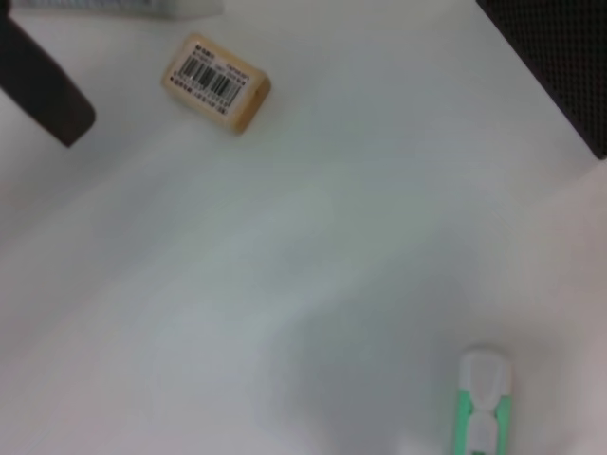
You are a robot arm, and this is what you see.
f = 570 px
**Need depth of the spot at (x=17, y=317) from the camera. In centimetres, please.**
About 21.0 centimetres from the camera.

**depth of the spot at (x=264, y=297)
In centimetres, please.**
Around 19.9 centimetres.

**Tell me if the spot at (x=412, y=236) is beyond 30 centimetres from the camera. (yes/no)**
no

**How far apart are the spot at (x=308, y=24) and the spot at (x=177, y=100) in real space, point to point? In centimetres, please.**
roughly 5.5 centimetres

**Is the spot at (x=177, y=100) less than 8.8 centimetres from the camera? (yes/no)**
no

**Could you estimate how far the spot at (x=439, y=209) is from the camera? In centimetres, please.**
Around 19.4 centimetres.

